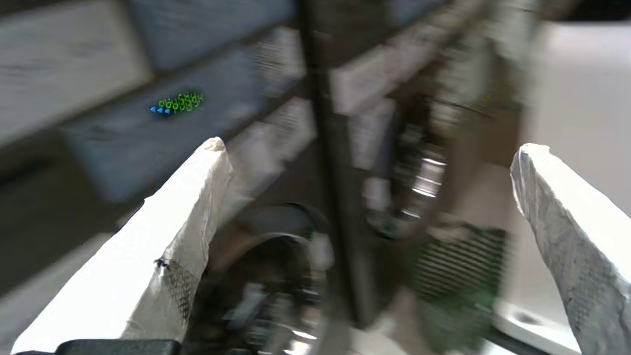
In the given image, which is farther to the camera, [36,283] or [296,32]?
[296,32]

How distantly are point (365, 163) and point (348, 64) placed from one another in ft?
0.834

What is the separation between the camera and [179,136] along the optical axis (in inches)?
20.60

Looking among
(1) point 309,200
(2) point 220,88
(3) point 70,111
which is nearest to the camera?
(3) point 70,111

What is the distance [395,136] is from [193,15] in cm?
62.7

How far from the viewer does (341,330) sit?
3.506 ft

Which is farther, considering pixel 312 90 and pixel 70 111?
pixel 312 90

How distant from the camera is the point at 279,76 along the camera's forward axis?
25.50 inches

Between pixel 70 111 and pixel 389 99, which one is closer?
pixel 70 111

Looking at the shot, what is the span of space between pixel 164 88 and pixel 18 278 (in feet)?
0.881

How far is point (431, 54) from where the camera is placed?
1.028 meters

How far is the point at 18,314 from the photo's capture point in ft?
1.427

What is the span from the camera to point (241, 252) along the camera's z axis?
69.1 cm

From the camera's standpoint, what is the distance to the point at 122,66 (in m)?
0.442

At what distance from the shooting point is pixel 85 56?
0.410 m

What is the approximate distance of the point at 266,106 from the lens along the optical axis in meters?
0.640

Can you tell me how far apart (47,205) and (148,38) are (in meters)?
0.220

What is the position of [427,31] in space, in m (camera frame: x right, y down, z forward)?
(0.297, -0.386, 0.982)

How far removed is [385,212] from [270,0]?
66.8cm

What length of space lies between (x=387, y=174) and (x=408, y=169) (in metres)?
0.110

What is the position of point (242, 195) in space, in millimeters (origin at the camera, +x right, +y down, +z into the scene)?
(-125, 30, 647)

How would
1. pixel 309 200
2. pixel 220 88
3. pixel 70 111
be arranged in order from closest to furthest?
pixel 70 111
pixel 220 88
pixel 309 200

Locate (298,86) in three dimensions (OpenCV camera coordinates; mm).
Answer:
(-32, -166, 691)
